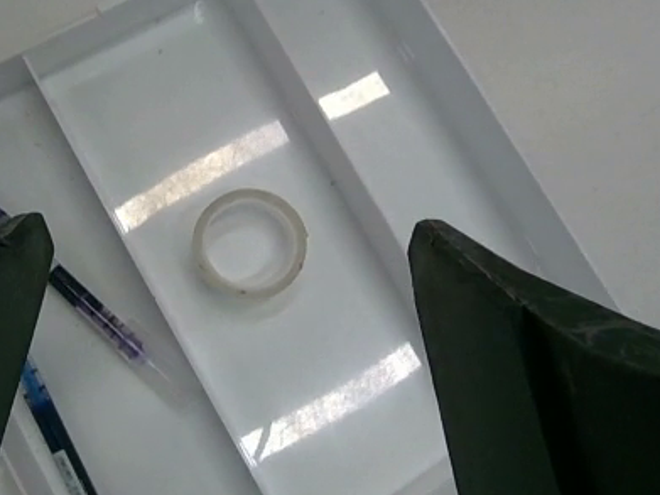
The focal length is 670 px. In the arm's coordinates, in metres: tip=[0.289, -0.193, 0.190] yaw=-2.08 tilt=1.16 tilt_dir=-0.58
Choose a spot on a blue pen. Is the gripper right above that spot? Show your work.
Blue pen: pixel (66, 456)
Going straight down, the gripper lands at: (189, 288)
Gap right in the picture ≈ -0.050 m
Gap up in the picture ≈ -0.072 m
Picture right, in the arm's axes = (cos(yaw), sin(yaw)) = (cos(-2.08), sin(-2.08)) = (-0.487, -0.873)
Picture up, in the arm's axes = (-sin(yaw), cos(yaw)) = (0.873, -0.487)
Move = gap right × picture right + gap up × picture up = -0.050 × (-0.487, -0.873) + (-0.072) × (0.873, -0.487) = (-0.039, 0.079) m
New position = tip + move = (0.289, -0.193) + (-0.039, 0.079) = (0.250, -0.114) m
Length of the move = √((-0.039)² + 0.079²) = 0.088 m
Lined up (within 0.02 m)? 0.088 ≥ 0.02, so no
